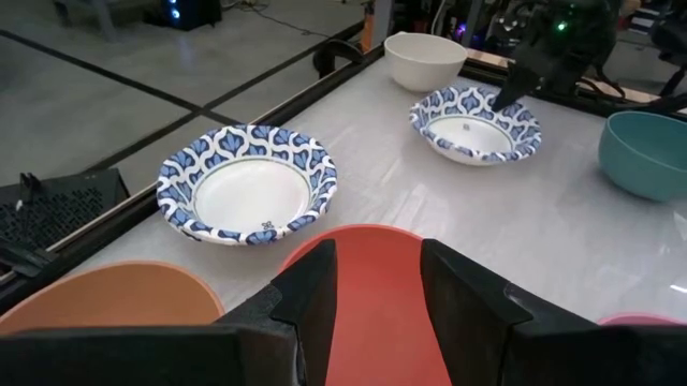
How far away from the viewer does the point at (449, 224) sit?
Options: 40.1 centimeters | 26.1 centimeters
Answer: 40.1 centimeters
Say how far the point at (429, 20) is from the point at (487, 56).
Options: 198.7 centimeters | 48.2 centimeters | 77.3 centimeters | 123.9 centimeters
Answer: 198.7 centimeters
Tell me the distance from the camera to the point at (16, 127).
Options: 78.5 centimeters | 163.7 centimeters
Answer: 163.7 centimeters
whats closer to the camera the point at (570, 114) or the point at (106, 69)
Options: the point at (106, 69) | the point at (570, 114)
Answer: the point at (570, 114)
